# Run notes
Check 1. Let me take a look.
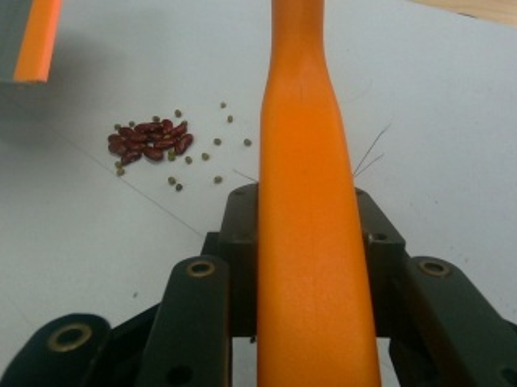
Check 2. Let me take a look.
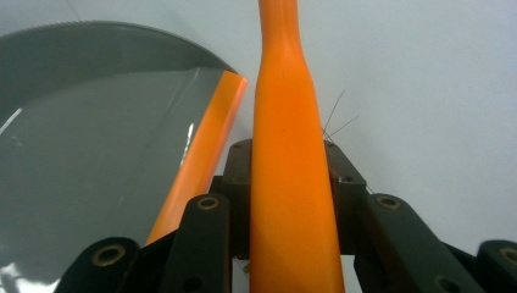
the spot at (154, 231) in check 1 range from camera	21.2 cm.
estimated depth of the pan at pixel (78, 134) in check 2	16.4 cm.
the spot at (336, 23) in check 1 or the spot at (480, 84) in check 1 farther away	The spot at (336, 23) in check 1.
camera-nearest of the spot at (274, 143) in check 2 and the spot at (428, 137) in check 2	The spot at (274, 143) in check 2.
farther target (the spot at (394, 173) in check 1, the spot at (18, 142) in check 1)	The spot at (18, 142) in check 1.
